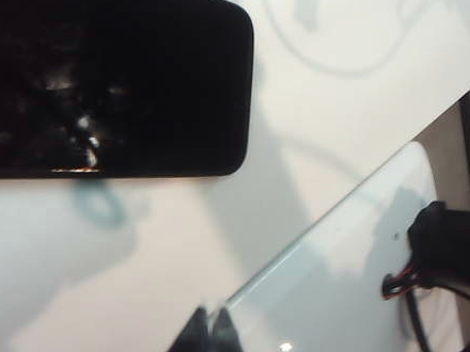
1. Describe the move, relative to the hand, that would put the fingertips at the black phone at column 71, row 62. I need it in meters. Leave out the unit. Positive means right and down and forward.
-0.057, -0.019, 0.093
